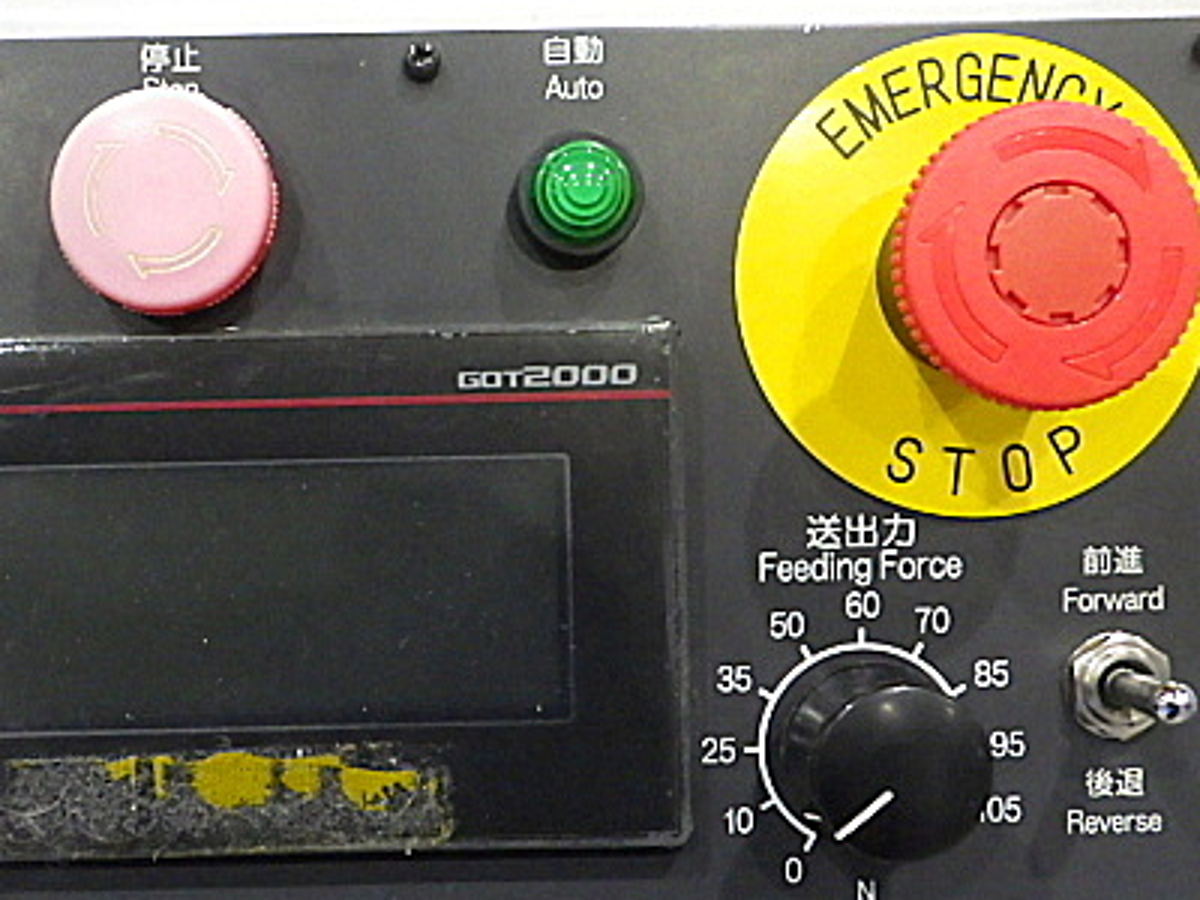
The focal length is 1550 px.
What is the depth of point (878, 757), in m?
0.211
